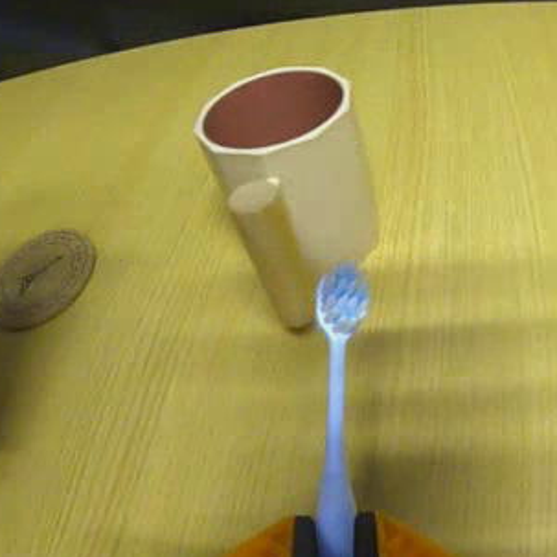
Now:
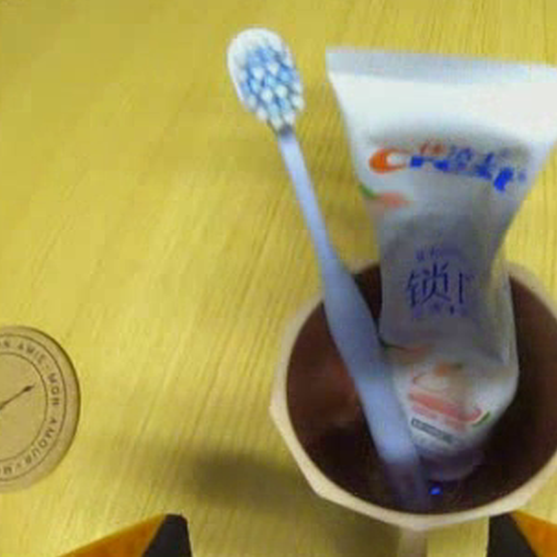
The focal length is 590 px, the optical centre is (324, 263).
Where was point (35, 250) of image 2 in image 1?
[67, 196]
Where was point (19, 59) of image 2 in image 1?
[46, 107]
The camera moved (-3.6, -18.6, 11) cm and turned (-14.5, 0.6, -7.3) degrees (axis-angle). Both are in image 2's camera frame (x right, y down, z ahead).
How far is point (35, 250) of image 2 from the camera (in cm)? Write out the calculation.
In image 1: (67, 196)
Lens distortion: too large to triangulate
Depth ≈ 29.3 cm
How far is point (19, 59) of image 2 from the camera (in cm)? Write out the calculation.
In image 1: (46, 107)
Lens distortion: too large to triangulate
Depth ≈ 38.5 cm
